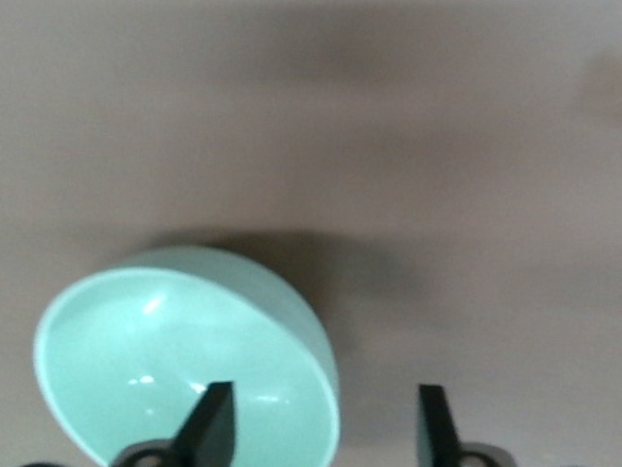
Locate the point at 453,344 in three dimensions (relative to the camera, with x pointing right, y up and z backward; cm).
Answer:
(6.8, -5.3, -26.4)

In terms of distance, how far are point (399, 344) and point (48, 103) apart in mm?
194

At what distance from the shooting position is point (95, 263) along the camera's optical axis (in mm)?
291

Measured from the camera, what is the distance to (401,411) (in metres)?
0.291

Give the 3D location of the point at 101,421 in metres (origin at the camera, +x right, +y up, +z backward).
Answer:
(-0.096, -0.086, -0.271)

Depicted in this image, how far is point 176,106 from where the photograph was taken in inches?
9.46

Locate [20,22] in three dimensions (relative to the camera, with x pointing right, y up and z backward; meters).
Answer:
(-0.120, 0.088, -0.239)

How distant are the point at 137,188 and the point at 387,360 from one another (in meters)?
0.144

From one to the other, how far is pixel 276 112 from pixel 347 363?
131 millimetres

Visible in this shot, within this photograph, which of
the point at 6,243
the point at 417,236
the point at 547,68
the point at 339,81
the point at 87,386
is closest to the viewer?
the point at 547,68

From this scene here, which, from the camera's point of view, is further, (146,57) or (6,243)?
(6,243)

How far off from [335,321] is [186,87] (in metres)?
0.127

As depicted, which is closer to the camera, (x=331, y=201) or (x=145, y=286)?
(x=331, y=201)

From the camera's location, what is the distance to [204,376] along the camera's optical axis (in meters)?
0.294

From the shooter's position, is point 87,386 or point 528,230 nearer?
point 528,230

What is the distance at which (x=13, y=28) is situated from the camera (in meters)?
0.241

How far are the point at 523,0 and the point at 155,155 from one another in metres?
0.165

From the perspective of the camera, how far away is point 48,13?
23.5 centimetres

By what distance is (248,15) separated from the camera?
21.5 centimetres

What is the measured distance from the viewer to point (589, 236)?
223mm

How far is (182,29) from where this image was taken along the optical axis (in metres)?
0.224

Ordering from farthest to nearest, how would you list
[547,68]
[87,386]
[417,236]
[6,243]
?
[6,243]
[87,386]
[417,236]
[547,68]

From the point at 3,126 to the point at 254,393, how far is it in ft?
0.564
